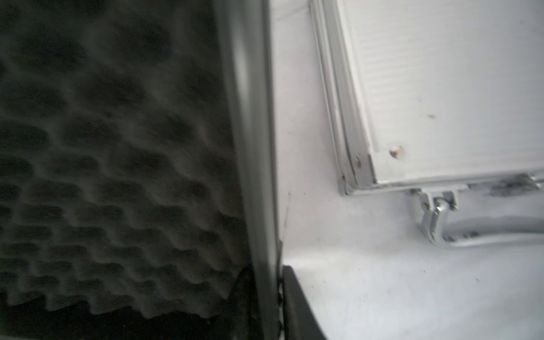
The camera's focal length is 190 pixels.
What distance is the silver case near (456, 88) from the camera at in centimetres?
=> ~10.8 centimeters
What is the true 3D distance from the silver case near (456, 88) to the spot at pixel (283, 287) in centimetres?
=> ~13.8 centimeters
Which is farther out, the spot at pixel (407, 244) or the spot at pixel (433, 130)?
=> The spot at pixel (407, 244)
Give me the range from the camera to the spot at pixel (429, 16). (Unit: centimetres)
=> ~12.1 centimeters
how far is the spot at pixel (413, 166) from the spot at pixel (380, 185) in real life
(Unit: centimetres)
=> ~1.9 centimeters
